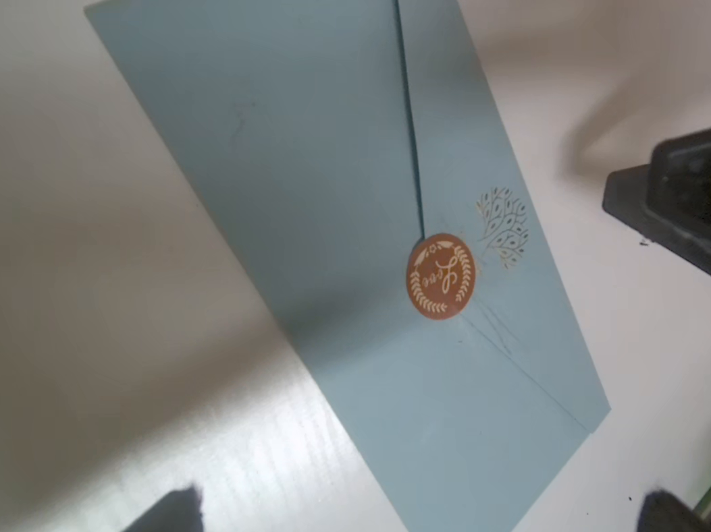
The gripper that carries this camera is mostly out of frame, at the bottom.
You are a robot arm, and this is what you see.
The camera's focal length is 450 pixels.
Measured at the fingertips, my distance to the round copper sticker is 3.4 inches.
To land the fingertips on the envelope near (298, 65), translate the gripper 1.4 inches to the left, 3.0 inches up and 3.3 inches forward.
